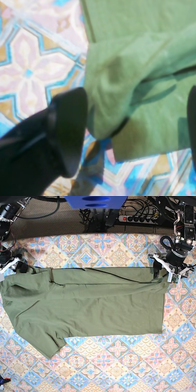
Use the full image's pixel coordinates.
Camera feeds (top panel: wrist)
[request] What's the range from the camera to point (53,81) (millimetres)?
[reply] Maybe 202 millimetres.
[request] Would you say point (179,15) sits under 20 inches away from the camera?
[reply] yes
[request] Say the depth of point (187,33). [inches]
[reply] 5.5 inches.
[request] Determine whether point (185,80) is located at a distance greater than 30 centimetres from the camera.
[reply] no
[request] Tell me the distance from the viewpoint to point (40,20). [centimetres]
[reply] 22.1 centimetres from the camera.
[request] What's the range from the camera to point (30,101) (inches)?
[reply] That's 8.0 inches.
